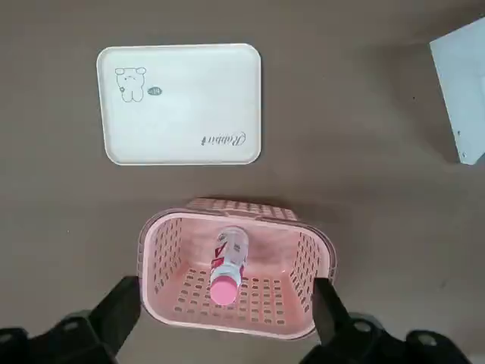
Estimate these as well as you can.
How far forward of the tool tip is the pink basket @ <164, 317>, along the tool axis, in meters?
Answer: 0.297
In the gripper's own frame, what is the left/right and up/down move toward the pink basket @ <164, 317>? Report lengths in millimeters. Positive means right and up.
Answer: [-127, -203]
